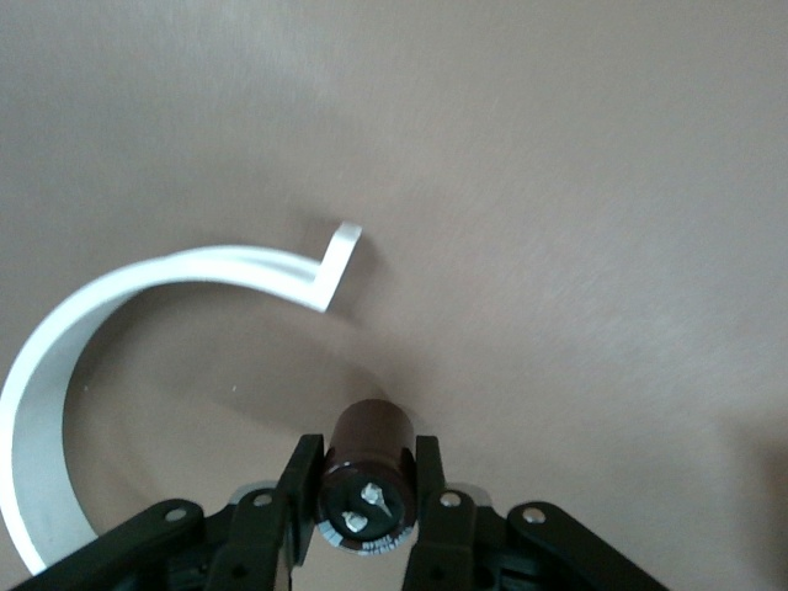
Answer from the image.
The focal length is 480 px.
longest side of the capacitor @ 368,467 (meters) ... 0.050
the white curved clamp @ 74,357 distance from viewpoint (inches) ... 6.7
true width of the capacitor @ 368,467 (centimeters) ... 2.5
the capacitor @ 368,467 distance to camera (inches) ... 4.9
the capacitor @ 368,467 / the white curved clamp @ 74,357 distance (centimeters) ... 12.0
